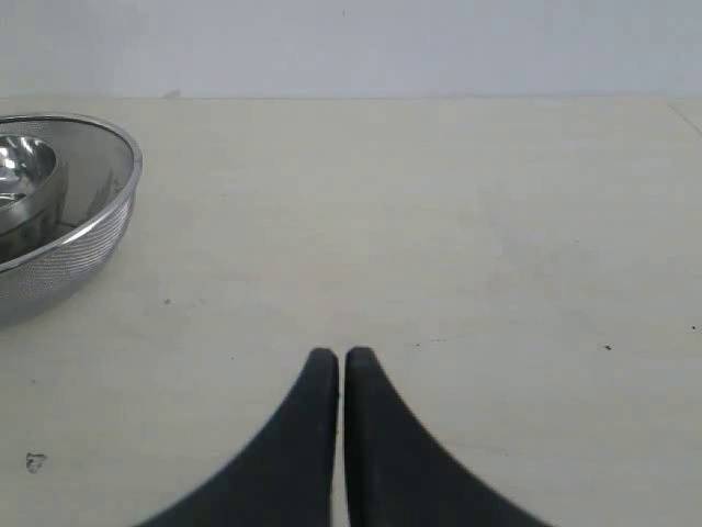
Between point (684, 350) and point (153, 118), the one closer to the camera is point (684, 350).
From where the picture was taken, point (247, 220) is about 0.444 metres away.
Relative to the camera, point (600, 76) is deeper than point (105, 217) by 0.313 metres.
The camera sees point (162, 296) at a depth of 0.372 metres.
Point (217, 336) has a depth from the camera of 0.340 metres.
